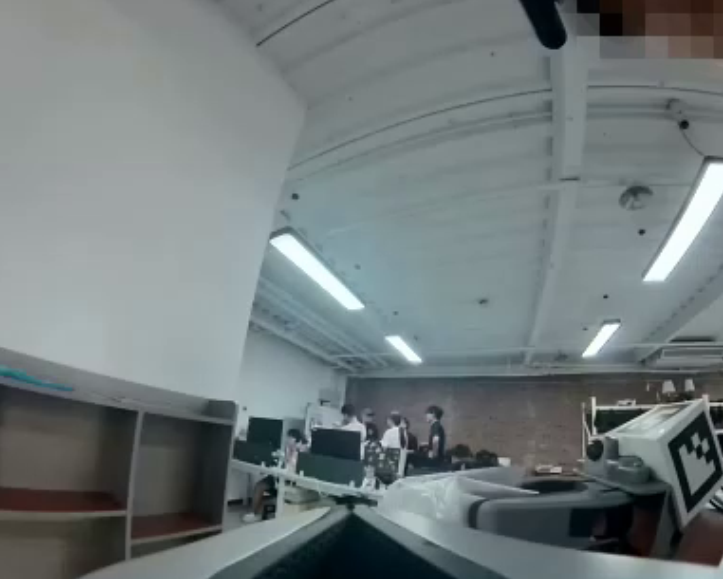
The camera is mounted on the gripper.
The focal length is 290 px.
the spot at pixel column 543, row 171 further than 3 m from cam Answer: No.
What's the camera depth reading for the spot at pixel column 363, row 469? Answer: 2.28 m.
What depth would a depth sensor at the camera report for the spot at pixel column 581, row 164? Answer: 1.44 m.
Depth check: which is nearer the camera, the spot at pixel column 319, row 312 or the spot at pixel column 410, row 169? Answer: The spot at pixel column 410, row 169.
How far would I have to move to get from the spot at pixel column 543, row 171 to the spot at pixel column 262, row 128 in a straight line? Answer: 1.75 m.
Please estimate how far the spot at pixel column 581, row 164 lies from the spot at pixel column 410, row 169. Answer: 1.06 m.
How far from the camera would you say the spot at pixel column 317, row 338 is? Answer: 4.52 m.
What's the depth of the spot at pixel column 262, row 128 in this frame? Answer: 1.21 m.
